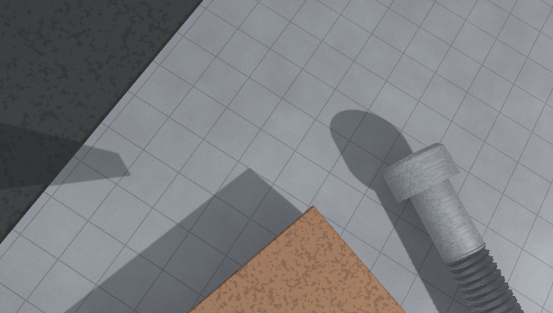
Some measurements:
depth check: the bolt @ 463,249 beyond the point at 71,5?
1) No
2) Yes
1
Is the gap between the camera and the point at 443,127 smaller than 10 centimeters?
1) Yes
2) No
2
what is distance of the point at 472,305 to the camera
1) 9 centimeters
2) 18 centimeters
2
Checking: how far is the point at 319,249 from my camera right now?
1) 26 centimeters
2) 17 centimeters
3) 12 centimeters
2
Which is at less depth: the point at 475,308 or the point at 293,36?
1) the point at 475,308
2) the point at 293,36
1
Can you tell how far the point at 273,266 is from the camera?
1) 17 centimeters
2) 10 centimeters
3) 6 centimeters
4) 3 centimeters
1
